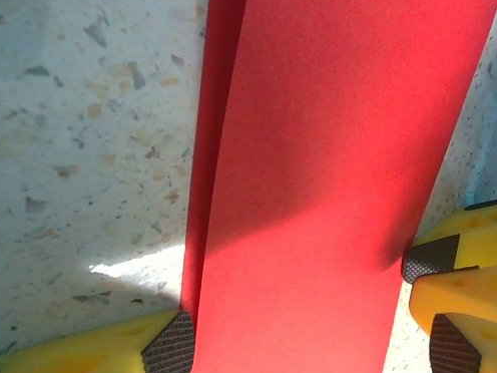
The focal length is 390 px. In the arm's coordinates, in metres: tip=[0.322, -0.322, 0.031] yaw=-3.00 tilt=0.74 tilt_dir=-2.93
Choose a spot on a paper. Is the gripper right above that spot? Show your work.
Paper: at (326, 176)
Where the gripper would land: (263, 290)
Error right in the image ≈ 0.022 m
Error up in the image ≈ 0.028 m
Image right, in the arm's axes = (cos(yaw), sin(yaw)) = (cos(-3.00), sin(-3.00)) = (-0.990, -0.141)
Image up, in the arm's axes = (-sin(yaw), cos(yaw)) = (0.141, -0.990)
Move = error right × image right + error up × image up = 0.022 × (-0.990, -0.141) + 0.028 × (0.141, -0.990) = (-0.018, -0.031) m
Goal = tip + move = (0.322, -0.322) + (-0.018, -0.031) = (0.304, -0.353) m
Distance to move = √((-0.018)² + (-0.031)²) = 0.036 m
Lined up (within 0.02 m)? 0.036 ≥ 0.02, so no
